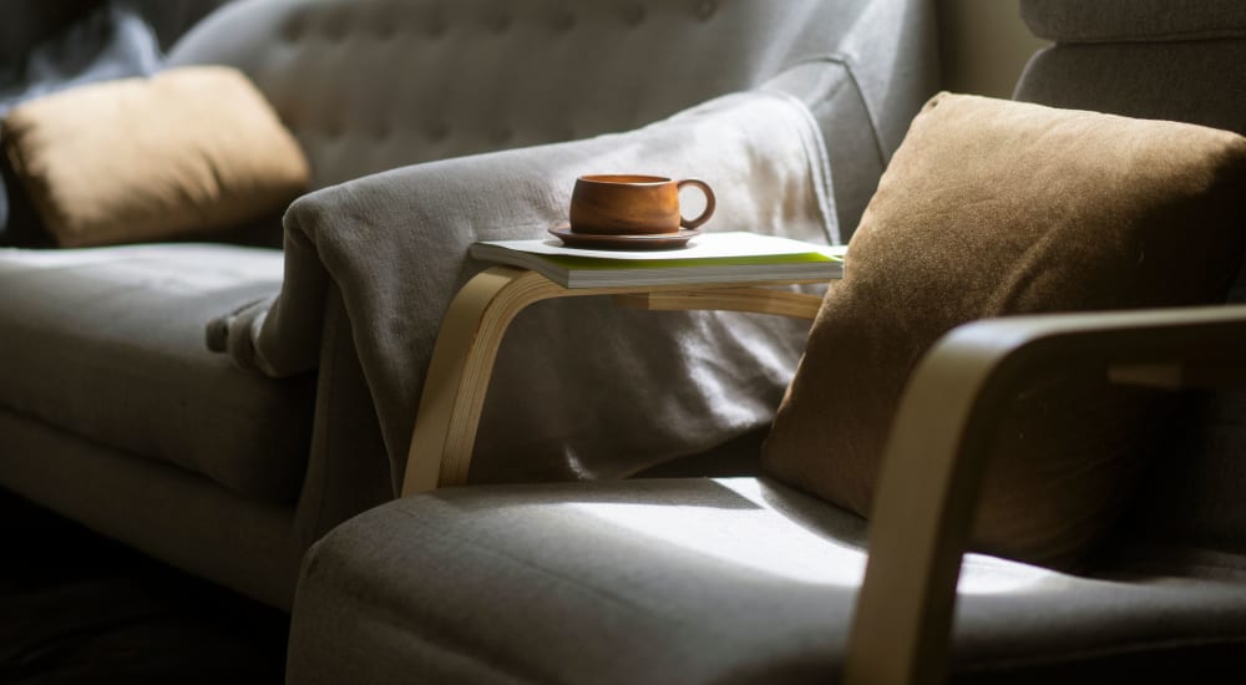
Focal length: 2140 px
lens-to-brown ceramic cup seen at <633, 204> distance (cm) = 186
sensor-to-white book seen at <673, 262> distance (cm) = 180
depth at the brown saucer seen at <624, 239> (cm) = 184
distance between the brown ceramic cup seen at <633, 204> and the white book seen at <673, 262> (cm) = 9
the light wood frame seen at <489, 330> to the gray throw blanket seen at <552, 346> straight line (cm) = 14
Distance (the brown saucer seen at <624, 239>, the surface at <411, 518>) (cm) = 32
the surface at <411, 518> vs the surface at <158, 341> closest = surface at <411, 518>
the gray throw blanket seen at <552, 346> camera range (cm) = 193
